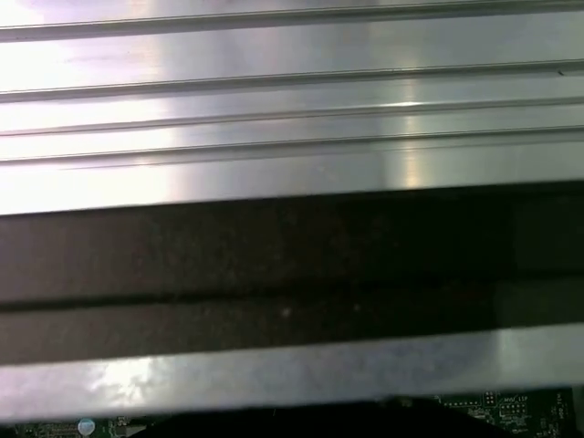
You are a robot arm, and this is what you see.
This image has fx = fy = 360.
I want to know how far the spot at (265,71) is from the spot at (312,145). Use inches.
Roughly 2.0 inches.
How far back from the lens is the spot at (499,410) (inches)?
Roughly 6.9 inches.
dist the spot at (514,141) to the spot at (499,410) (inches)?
Roughly 5.7 inches.
